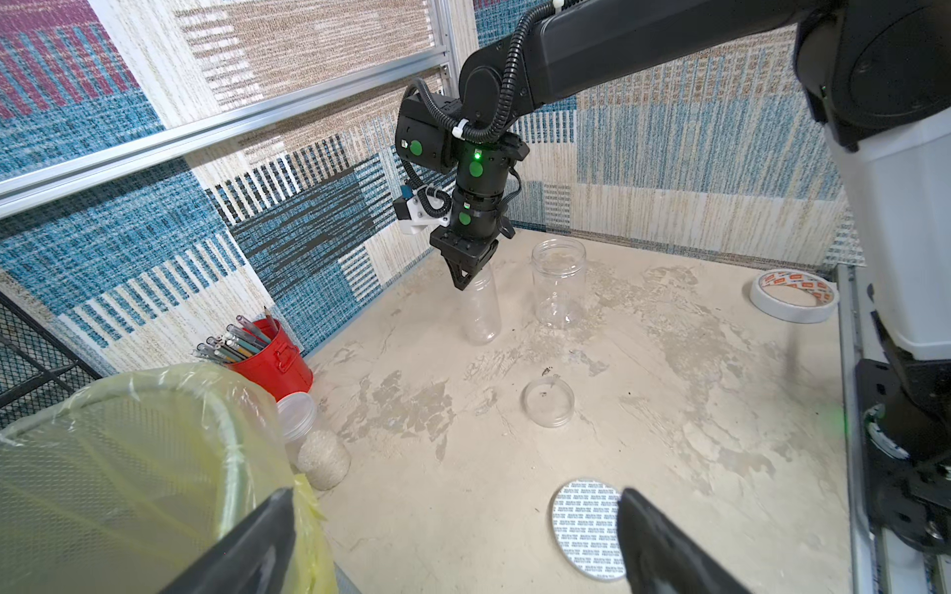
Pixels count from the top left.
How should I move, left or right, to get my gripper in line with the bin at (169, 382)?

left

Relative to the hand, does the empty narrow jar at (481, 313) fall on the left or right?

right

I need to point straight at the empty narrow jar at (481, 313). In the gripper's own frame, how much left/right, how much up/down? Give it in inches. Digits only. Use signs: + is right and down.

(1.3, 7.1)

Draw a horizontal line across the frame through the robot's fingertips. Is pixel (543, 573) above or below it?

below

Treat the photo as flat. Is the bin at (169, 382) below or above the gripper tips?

above

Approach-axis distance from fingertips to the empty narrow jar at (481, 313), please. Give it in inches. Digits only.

15.2

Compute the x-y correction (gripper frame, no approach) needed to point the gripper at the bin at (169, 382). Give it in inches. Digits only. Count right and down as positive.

(-7.0, 2.1)

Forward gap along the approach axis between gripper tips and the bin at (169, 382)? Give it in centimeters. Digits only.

9.6

